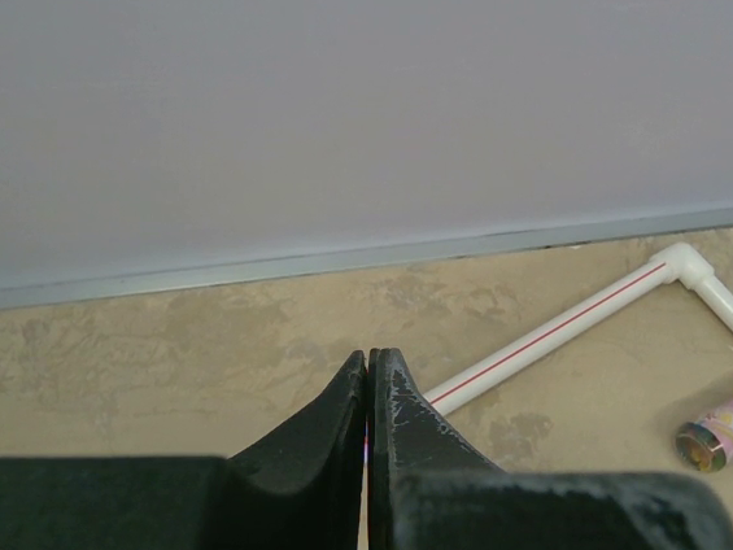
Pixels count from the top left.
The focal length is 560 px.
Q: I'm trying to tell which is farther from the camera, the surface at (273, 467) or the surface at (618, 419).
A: The surface at (618, 419), it's more distant.
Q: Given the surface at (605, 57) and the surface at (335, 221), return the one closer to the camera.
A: The surface at (605, 57) is closest.
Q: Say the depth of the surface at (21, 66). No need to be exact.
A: About 366 mm from the camera.
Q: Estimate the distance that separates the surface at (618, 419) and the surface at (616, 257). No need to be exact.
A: About 183 mm, straight-line.
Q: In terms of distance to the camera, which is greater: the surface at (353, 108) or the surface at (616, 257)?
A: My answer is the surface at (616, 257).
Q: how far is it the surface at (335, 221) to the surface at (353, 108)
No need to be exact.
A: ~139 mm
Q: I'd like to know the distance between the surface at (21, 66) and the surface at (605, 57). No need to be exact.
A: Estimated: 415 mm.
